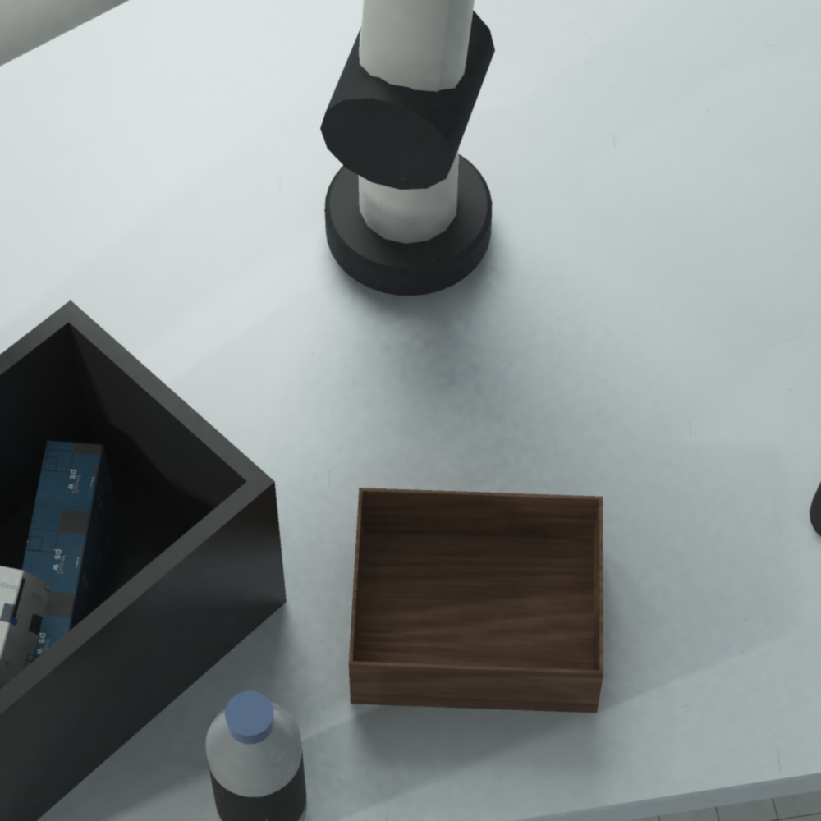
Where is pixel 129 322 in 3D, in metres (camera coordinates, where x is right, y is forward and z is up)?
(-0.213, 1.761, 0.067)

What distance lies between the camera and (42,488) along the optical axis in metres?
1.583

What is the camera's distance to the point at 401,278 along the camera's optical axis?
1.750m

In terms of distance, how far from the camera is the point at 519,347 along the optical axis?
1.749 m

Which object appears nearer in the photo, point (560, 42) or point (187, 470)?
point (187, 470)

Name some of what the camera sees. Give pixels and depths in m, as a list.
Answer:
- bin (478,600): 1.634 m

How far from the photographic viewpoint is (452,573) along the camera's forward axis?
1.645 metres

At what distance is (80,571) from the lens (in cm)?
155.2

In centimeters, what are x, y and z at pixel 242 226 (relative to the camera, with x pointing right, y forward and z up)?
(-13.1, 180.8, 14.3)

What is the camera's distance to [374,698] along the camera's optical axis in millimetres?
1586

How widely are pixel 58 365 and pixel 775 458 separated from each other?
52.3 centimetres

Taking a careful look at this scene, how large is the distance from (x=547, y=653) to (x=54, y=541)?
1.139 ft

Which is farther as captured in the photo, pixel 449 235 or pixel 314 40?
pixel 314 40

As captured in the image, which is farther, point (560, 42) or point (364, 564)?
point (560, 42)

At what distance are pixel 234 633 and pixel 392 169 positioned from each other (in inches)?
13.66

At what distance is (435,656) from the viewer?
1611 millimetres

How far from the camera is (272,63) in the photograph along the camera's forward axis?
1.894 meters

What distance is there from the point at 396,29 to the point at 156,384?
0.286 m
